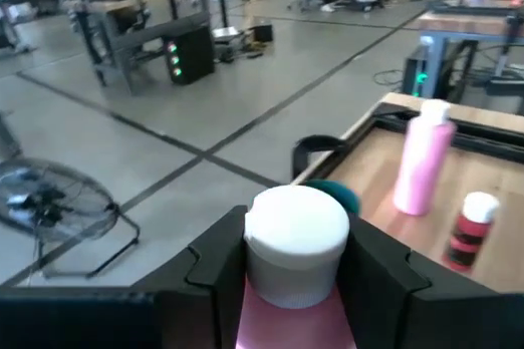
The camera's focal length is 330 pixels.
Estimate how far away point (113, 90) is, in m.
3.503
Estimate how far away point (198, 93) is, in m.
3.284
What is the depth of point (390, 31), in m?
4.502
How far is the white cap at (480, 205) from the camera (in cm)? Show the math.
Physical span ≈ 3.3 cm
Edge pixels: (475, 222), (485, 192)
Span in pixels = √((485 − 475)² + (222 − 192)²) = 32 px
Depth = focal length × physical span / span in pixels = 330 × 3.3 / 32 = 34.0 cm
